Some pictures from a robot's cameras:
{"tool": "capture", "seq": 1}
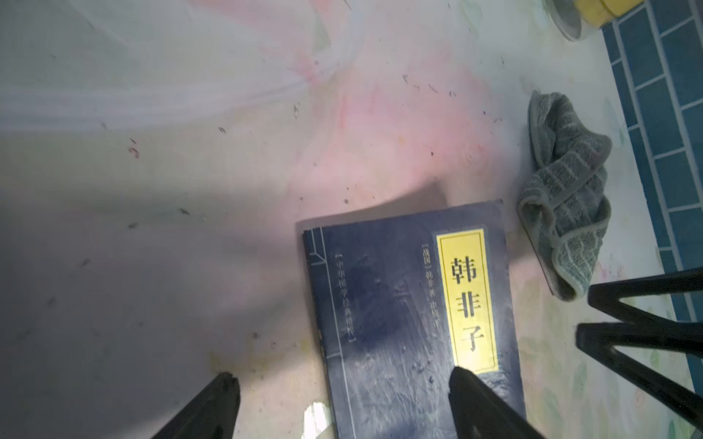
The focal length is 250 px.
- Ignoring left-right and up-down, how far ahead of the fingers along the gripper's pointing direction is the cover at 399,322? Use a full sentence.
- Along where the gripper points, the separation between its tips and the cover at 399,322 is 4.4 cm.
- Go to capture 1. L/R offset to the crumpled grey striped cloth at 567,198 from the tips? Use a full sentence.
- Seen from the wrist camera, the crumpled grey striped cloth at 567,198 is offset from the fingertips by 22.3 cm to the right.
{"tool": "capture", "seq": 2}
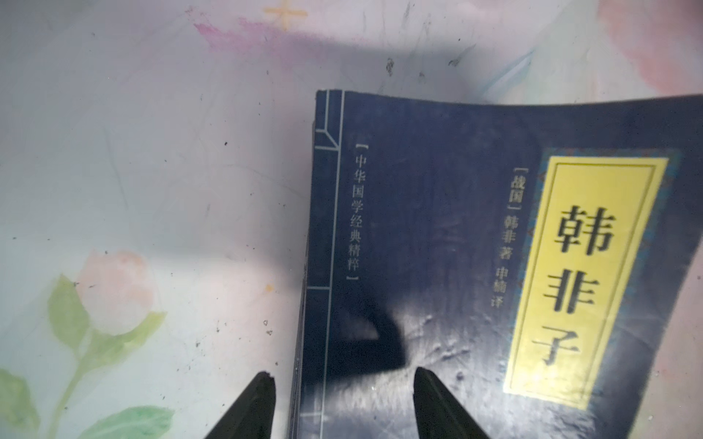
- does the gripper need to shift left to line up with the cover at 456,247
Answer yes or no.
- no
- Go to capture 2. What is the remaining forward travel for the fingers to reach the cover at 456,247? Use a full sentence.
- Along the tool axis, the cover at 456,247 sits beyond the tool tip by 2.7 cm.
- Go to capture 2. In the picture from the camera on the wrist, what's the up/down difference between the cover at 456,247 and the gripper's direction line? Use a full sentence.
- Viewed through the wrist-mounted camera, the cover at 456,247 is displaced vertically from the gripper's boresight by 3.7 cm up.
